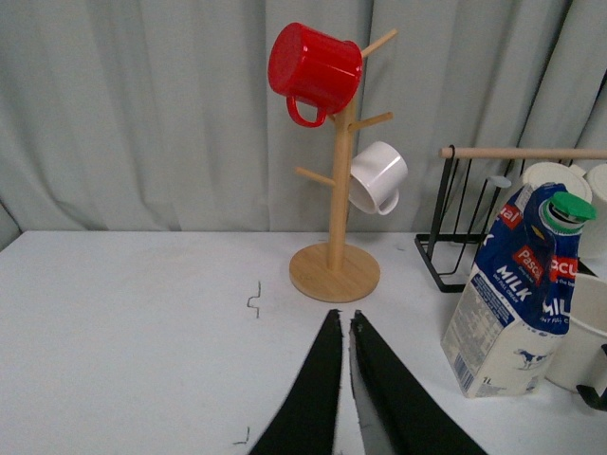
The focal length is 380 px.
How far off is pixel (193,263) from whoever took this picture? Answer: 21.3 inches.
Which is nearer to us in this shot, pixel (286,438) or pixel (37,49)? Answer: Pixel (286,438).
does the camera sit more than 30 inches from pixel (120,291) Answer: Nope.
